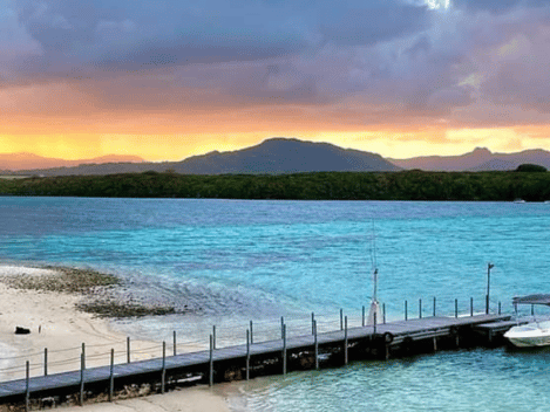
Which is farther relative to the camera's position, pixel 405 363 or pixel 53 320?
pixel 53 320

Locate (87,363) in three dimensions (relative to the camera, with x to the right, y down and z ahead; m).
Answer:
(-8.39, 7.05, 34.22)

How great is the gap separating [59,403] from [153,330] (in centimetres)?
1579

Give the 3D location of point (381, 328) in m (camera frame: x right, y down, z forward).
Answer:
(5.58, 6.42, 40.39)

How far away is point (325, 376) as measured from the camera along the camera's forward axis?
35.2 metres

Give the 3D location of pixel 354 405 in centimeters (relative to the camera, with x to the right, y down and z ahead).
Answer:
(312, 783, 3008)

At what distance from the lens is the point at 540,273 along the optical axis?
7842 centimetres

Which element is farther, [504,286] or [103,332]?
[504,286]

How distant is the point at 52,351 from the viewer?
120ft

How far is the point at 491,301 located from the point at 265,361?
29.1 m

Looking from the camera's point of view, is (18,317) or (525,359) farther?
(18,317)

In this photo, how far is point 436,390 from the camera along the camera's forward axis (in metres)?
32.8

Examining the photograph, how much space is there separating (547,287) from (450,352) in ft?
98.4

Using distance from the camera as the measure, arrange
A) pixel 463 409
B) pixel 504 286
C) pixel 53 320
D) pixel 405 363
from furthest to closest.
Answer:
pixel 504 286 > pixel 53 320 > pixel 405 363 > pixel 463 409

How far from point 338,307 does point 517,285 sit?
22247 mm

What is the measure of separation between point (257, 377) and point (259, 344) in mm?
2102

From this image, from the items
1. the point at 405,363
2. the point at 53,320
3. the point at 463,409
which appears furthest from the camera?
the point at 53,320

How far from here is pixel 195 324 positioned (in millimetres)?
46295

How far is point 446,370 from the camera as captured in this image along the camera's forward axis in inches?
1438

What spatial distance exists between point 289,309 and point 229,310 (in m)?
4.15

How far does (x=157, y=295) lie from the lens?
5940 cm

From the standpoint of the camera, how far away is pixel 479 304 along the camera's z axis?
57.9 meters

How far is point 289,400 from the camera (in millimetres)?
30630
